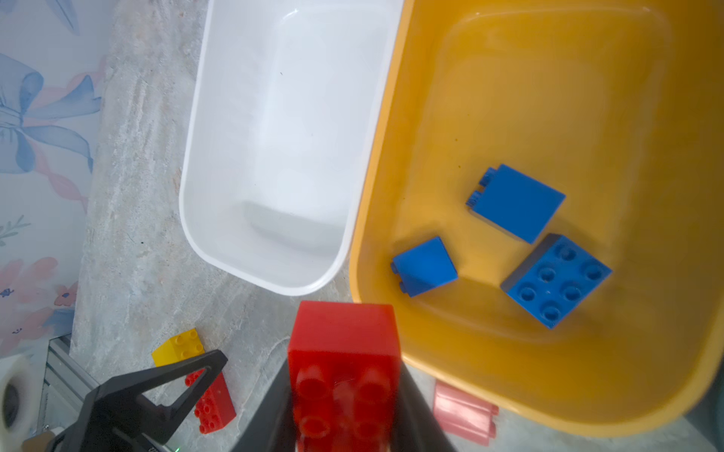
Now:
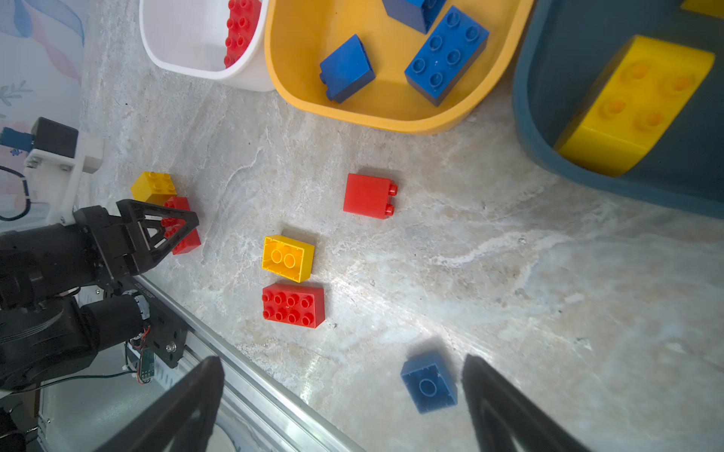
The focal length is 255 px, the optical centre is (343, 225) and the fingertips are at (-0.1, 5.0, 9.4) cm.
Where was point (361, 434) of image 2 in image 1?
out of view
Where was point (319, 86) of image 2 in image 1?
[389, 274]
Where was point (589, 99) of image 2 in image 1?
out of view
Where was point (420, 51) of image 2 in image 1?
[520, 270]
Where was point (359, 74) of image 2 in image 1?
[445, 281]
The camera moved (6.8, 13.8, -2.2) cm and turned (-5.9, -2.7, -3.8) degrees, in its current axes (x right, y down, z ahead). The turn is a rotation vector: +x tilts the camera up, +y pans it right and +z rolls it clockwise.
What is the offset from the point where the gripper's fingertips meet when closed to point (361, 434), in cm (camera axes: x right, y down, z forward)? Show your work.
Same point in image 1: out of view, so can't triangulate
Depth ≈ 25.1 cm
Right of the camera ≈ 1.9 cm
Down from the camera ≈ 19.4 cm
From the fingertips = (right, down, depth) − fingertips = (1.9, 19.4, 25.1) − (-0.1, 5.0, 9.4) = (2.0, 14.4, 15.7) cm
Would closing now pinch that exact spot? no
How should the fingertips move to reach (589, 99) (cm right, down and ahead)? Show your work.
Same point in image 1: out of view, so can't triangulate
Depth ≈ 14.4 cm
Right of the camera ≈ 14.0 cm
Down from the camera ≈ -6.7 cm
From the fingertips = (right, down, depth) − fingertips = (14.0, -6.7, 14.4) − (-0.1, 5.0, 9.4) = (14.1, -11.7, 5.0) cm
Would closing now pinch that exact spot? no
